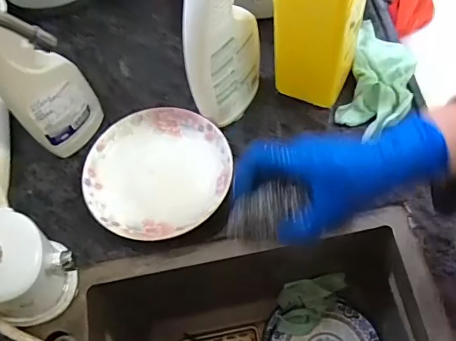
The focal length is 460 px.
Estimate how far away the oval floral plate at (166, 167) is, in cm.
55.4
